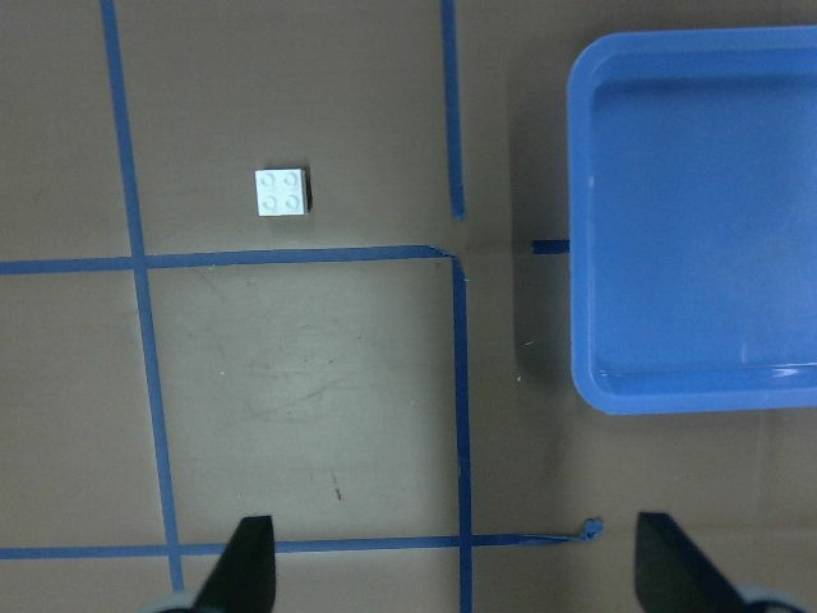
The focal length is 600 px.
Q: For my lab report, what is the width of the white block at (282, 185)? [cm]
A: 3.7cm.
